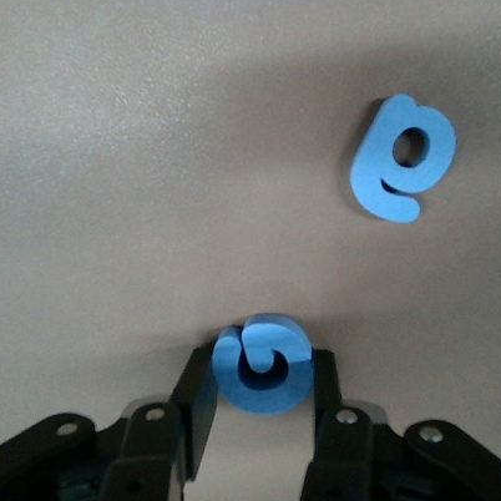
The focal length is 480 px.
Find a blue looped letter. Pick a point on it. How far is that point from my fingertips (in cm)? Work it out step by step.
Where the fingertips would meet: pixel (262, 392), depth: about 16.4 cm
Blue looped letter: pixel (381, 182), depth: about 14.0 cm
Ahead = object depth - fingertip depth = 14.0 - 16.4 = -2.4 cm
Right of the fingertips: about 3.6 cm
Down from the fingertips: about -7.0 cm
Total distance = sqrt(ahead^2 + right^2 + down^2) = sqrt((-2.4)^2 + 3.6^2 + (-7.0)^2) = 8.2 cm
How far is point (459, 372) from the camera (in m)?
0.155
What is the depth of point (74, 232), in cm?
15.1
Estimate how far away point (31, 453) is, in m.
0.100
